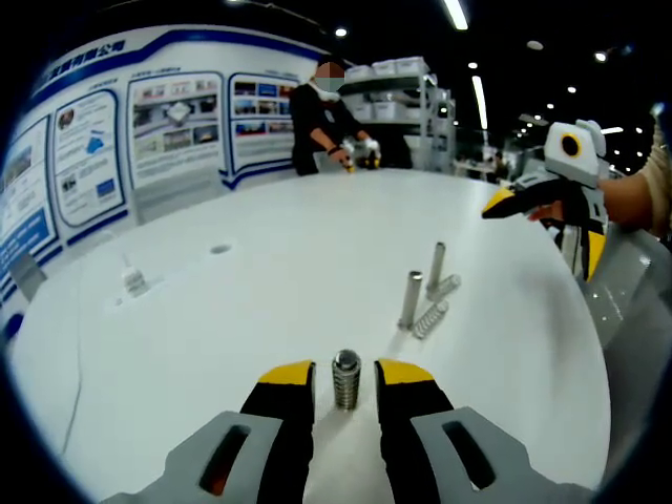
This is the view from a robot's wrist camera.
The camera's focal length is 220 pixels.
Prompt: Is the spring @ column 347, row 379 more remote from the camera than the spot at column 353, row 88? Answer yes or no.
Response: no

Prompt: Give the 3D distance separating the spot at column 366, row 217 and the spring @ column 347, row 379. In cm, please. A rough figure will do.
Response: about 41 cm

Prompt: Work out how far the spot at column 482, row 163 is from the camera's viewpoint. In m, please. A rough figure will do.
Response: about 3.96 m

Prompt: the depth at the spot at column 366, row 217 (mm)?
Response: about 482 mm

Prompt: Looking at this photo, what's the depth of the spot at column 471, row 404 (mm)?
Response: about 115 mm

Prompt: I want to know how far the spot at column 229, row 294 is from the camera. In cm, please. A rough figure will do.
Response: about 25 cm

